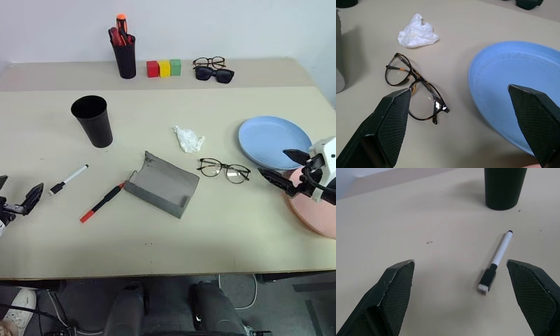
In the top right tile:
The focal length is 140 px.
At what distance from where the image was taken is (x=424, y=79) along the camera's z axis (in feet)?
0.699

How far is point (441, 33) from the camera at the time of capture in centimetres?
29.5

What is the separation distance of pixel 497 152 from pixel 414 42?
21.9 cm

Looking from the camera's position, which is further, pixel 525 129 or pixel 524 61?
pixel 524 61

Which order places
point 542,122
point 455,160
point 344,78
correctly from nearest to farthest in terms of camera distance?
1. point 542,122
2. point 455,160
3. point 344,78

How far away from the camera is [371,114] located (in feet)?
0.207

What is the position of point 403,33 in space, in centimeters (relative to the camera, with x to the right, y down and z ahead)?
(-8.8, -10.2, 27.7)

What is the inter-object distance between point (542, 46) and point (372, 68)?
29.5 centimetres

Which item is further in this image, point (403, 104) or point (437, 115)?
point (437, 115)

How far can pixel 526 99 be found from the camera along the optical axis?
0.080 metres

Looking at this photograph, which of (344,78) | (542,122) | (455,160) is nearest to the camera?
(542,122)

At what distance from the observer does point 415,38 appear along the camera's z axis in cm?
26.6

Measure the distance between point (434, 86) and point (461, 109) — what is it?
5.3 centimetres

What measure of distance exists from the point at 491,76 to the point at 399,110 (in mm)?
165

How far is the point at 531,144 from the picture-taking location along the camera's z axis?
7.5cm

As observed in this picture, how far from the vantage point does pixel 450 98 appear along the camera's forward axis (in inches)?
7.58

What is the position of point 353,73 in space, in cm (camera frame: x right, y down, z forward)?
(-14.8, -1.7, 21.6)

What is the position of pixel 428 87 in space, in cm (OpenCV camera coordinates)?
(-2.6, 0.6, 20.3)

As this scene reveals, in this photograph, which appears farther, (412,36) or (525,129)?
(412,36)

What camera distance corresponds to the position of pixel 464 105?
0.186 metres

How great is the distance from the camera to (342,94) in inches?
7.51

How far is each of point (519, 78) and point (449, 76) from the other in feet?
0.353

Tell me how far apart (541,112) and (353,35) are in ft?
1.122
